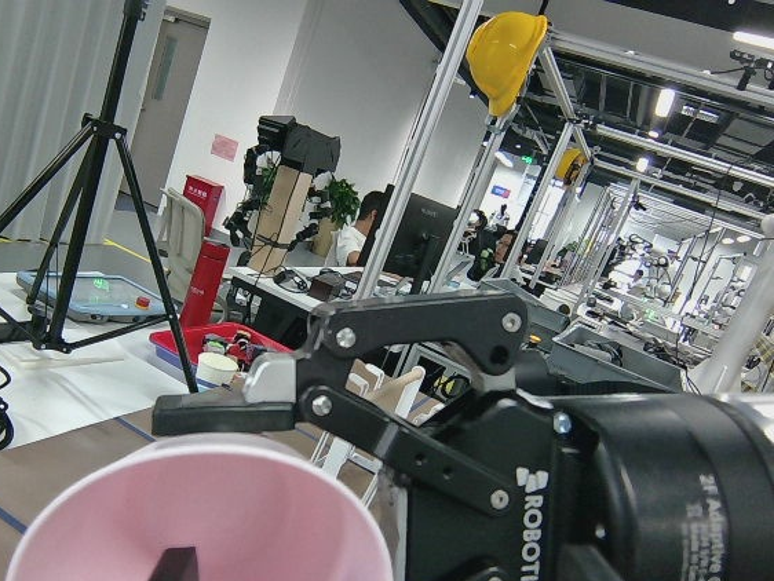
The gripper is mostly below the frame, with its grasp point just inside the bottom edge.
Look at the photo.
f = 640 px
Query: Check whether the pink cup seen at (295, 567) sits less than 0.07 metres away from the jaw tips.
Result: Yes
